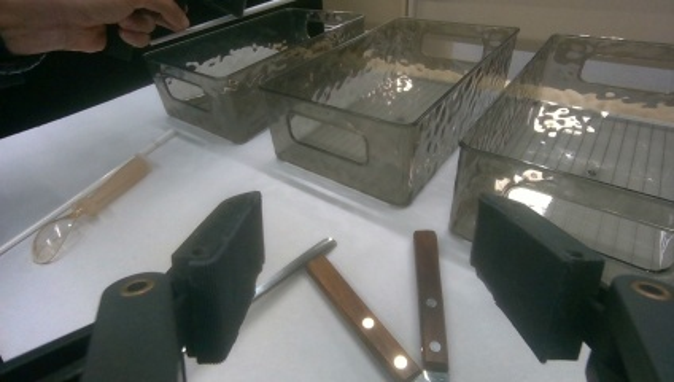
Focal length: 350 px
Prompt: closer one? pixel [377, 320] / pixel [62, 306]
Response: pixel [377, 320]

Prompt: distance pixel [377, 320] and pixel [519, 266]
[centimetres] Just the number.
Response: 13.1

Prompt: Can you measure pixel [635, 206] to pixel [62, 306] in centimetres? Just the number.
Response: 34.7

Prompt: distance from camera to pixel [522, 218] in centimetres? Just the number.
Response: 8.2

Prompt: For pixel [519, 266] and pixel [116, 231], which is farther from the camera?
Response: pixel [116, 231]

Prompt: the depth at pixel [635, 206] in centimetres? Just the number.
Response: 16.9

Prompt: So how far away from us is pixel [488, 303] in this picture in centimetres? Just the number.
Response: 21.2

